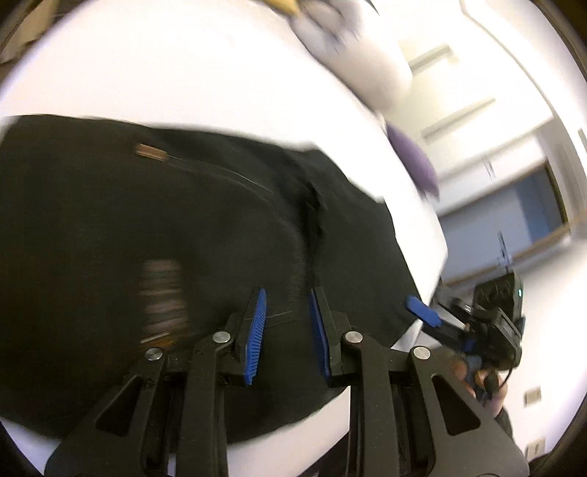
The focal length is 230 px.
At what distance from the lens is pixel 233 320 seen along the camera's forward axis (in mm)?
101

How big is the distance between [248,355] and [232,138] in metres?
0.168

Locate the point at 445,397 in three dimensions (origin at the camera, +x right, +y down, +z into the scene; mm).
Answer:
(55, 56, 52)

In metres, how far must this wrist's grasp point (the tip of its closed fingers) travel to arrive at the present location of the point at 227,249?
0.052

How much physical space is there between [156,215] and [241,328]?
0.271ft

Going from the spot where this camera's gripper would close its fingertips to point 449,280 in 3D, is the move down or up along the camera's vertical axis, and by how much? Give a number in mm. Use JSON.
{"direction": "down", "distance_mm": 452}

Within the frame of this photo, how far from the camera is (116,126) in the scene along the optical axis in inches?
3.97

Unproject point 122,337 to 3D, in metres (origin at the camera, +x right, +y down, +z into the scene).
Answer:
(-0.085, 0.049, 0.084)

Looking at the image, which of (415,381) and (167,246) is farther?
(167,246)

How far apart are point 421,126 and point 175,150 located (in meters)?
3.070

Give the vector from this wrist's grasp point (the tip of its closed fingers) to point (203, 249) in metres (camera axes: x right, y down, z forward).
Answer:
(-0.053, -0.029, 0.002)

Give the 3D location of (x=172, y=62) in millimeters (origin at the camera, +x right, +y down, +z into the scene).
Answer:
(-115, -173, 146)

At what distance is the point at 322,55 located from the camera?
715 millimetres

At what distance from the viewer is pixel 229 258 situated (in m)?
0.142

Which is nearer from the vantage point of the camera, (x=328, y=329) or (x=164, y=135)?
(x=328, y=329)

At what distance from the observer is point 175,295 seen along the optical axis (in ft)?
0.373

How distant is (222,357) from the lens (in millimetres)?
78

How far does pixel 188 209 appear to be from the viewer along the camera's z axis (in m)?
0.132

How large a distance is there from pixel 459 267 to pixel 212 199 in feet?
9.775

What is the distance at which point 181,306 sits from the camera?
0.113m

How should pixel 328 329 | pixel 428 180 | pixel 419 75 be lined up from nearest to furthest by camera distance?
pixel 328 329 → pixel 428 180 → pixel 419 75

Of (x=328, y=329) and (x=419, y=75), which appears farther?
(x=419, y=75)

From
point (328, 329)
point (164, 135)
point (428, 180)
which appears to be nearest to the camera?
point (328, 329)

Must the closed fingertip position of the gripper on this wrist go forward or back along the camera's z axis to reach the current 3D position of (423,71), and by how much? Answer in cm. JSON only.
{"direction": "forward", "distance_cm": 148.7}

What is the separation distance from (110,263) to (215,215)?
0.245 feet

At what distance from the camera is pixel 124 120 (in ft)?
0.345

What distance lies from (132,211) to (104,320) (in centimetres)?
6.3
